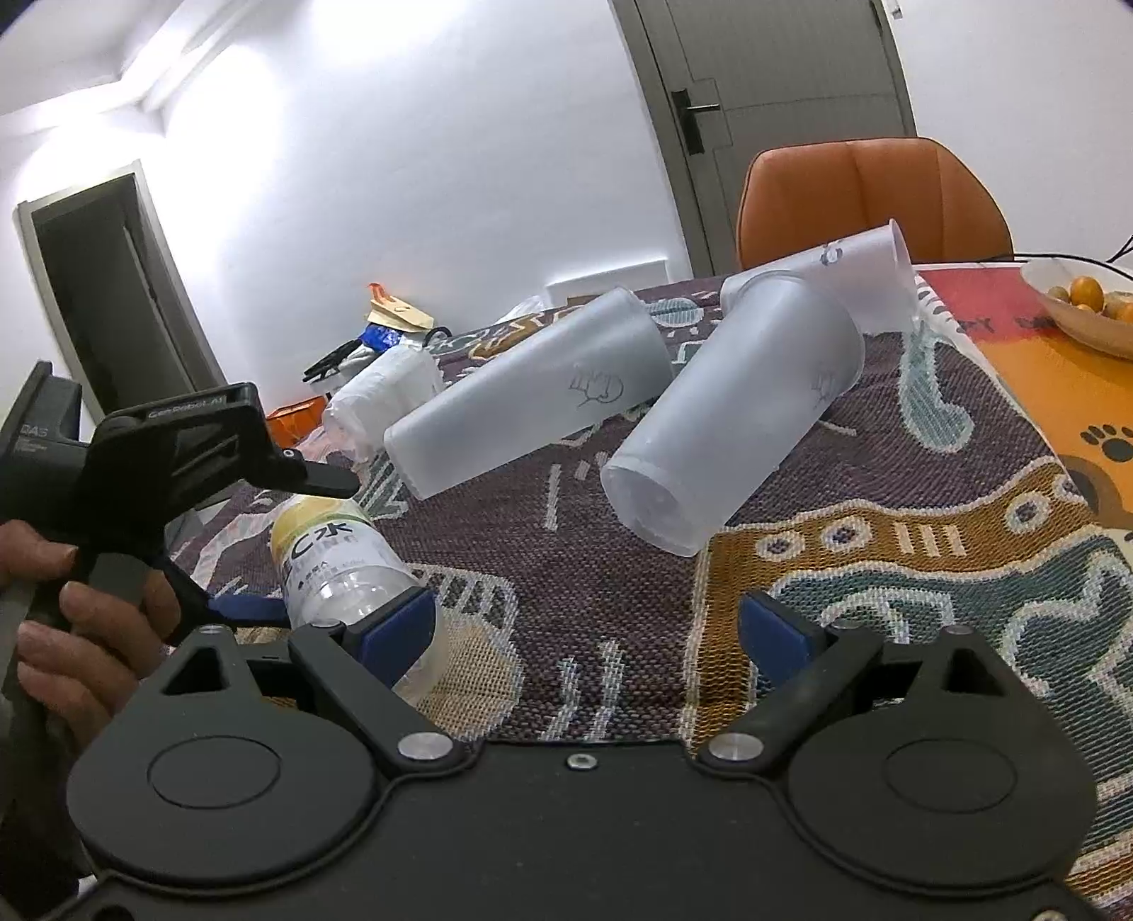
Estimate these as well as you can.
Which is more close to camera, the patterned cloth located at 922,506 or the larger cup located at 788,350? I'd say the patterned cloth.
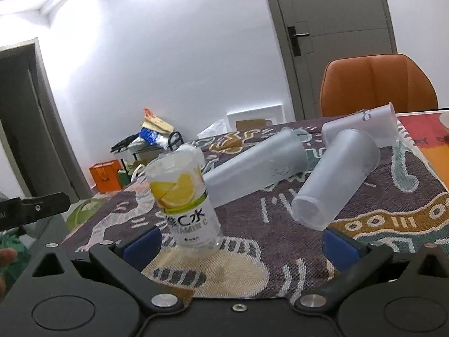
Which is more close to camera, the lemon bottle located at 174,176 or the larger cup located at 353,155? I'd say the lemon bottle.
